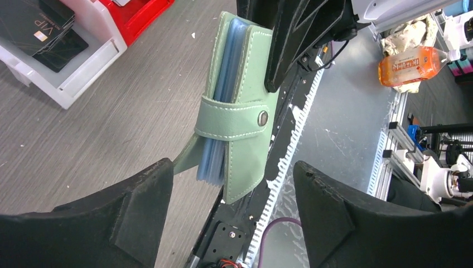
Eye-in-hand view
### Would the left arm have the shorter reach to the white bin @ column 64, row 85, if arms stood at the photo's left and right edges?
Yes.

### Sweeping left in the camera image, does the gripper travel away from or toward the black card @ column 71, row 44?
Toward.

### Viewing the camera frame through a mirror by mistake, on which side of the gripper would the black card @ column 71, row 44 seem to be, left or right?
Right.

